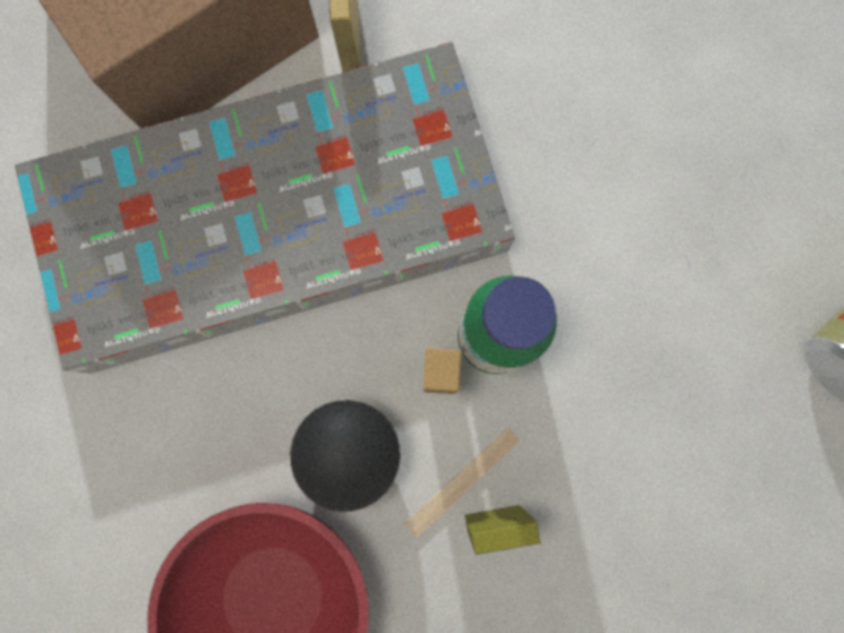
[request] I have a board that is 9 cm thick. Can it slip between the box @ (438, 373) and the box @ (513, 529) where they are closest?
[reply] No.
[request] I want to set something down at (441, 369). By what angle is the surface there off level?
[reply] 0°.
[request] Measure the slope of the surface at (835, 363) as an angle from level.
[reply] 89°.
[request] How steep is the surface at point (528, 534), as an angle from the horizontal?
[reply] 0°.
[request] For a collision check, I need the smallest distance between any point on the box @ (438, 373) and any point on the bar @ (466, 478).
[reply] 3 cm.
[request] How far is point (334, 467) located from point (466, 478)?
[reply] 8 cm.
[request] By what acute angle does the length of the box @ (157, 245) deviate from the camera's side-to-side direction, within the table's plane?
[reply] 16°.
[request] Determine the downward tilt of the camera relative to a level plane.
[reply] 83°.
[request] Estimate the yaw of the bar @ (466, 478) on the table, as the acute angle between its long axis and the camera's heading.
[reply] 49°.
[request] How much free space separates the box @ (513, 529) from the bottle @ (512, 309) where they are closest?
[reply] 7 cm.
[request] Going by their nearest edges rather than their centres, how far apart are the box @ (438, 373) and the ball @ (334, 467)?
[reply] 2 cm.
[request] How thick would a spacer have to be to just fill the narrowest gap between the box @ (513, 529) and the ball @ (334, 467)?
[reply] 4 cm.
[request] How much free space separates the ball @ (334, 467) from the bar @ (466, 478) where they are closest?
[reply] 3 cm.
